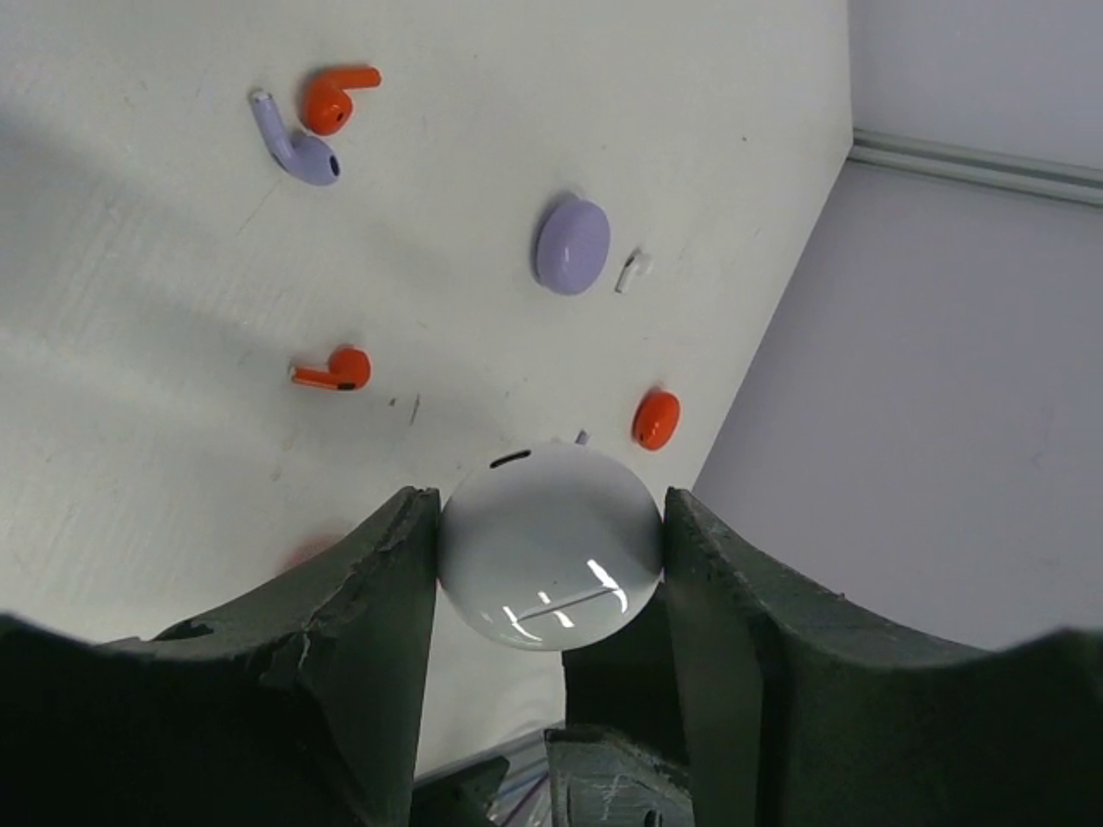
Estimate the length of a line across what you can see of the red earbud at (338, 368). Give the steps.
Actual size ≈ 2.9 cm
Endpoints: (293, 368), (369, 368)
Apparent size = 369 - 293 = 76 px
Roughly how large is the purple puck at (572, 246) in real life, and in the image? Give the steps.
Actual size ≈ 4.7 cm
Endpoints: (557, 292), (587, 202)
Apparent size = √((587 - 557)² + (292 - 202)²) = 95 px
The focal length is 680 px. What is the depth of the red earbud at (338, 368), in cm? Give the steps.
Distance = focal length × actual size / apparent size = 680 × 2.9 / 76 = 25.9 cm
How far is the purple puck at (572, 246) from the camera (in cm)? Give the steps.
Distance = focal length × actual size / apparent size = 680 × 4.7 / 95 = 33.6 cm
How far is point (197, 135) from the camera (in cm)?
19.1
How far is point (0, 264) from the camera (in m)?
0.166
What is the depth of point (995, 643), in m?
0.635
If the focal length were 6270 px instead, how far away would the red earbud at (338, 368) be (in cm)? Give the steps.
Distance = focal length × actual size / apparent size = 6270 × 2.9 / 76 = 239.2 cm
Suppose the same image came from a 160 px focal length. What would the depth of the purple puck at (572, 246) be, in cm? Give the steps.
Distance = focal length × actual size / apparent size = 160 × 4.7 / 95 = 7.9 cm
